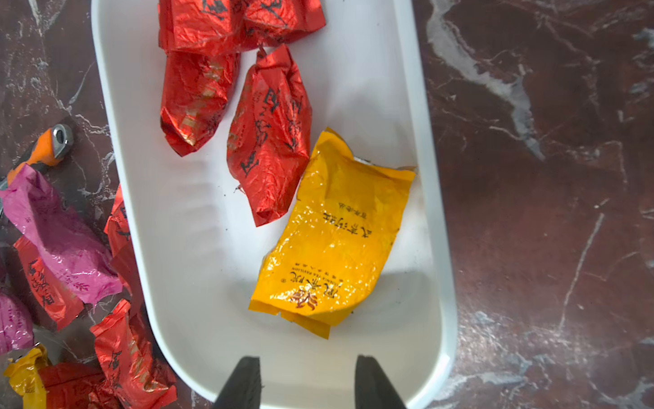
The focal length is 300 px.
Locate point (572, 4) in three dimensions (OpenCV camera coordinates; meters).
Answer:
(0.111, -0.085, 0.146)

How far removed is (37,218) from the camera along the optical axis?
231mm

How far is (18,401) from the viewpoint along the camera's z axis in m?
0.375

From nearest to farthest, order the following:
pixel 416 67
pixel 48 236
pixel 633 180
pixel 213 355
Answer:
pixel 416 67
pixel 633 180
pixel 213 355
pixel 48 236

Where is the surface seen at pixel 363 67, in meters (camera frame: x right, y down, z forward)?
(0.020, -0.074, 0.178)

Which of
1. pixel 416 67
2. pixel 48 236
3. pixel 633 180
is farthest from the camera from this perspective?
pixel 48 236

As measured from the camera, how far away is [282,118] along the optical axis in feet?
0.530

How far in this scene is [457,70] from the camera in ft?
0.539

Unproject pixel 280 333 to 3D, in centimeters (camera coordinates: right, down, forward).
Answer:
(-3.2, 8.1, 20.4)

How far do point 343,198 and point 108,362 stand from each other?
0.881 feet

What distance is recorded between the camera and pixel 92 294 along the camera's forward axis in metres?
0.267

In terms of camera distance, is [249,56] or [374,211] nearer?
[374,211]

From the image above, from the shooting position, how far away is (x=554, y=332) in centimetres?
16.5

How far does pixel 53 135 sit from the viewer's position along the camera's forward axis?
266mm

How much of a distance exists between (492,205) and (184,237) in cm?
18.3

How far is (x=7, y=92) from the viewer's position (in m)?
0.304

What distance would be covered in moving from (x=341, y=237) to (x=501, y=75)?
0.111m

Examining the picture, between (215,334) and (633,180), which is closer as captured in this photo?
(633,180)

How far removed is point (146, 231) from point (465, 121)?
0.613 ft

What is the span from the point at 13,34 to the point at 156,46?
0.252 metres

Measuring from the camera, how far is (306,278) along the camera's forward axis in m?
0.170

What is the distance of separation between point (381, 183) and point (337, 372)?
0.323 ft

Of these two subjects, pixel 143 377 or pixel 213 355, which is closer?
pixel 213 355
